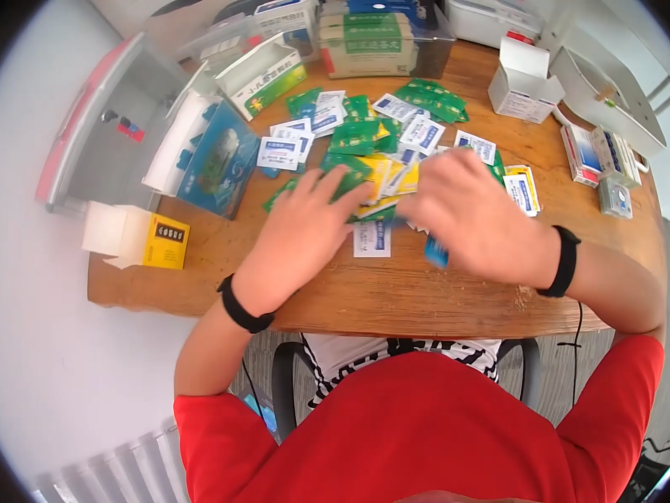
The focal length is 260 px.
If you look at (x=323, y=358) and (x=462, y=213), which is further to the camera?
(x=323, y=358)

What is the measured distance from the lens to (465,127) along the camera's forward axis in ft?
1.150

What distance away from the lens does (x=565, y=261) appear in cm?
16.9

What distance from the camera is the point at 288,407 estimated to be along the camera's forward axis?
1.518 feet

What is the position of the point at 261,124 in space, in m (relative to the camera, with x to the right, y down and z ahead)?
(-0.135, -0.232, 0.413)

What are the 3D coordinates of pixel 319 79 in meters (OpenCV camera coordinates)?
(-0.032, -0.326, 0.407)

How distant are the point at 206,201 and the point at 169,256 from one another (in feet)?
0.412

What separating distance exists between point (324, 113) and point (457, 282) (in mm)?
322

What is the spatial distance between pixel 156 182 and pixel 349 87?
0.354 metres

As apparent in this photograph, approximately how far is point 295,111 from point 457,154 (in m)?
0.306

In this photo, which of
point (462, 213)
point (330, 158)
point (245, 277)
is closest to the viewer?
point (462, 213)

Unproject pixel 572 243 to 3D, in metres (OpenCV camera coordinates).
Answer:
(0.227, -0.010, 0.168)

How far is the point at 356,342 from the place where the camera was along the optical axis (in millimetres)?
519

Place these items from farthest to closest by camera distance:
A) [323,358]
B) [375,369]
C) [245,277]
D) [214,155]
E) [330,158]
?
[323,358] → [375,369] → [330,158] → [214,155] → [245,277]

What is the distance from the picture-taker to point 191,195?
28.4cm

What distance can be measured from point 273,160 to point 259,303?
0.754 ft

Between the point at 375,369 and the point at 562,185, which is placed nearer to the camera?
the point at 562,185

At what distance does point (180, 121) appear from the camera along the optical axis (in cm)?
25.1

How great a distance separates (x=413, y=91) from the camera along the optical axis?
0.361 meters

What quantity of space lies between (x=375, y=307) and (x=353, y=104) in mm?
310

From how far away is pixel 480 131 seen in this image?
345 mm

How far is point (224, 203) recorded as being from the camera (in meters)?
0.351
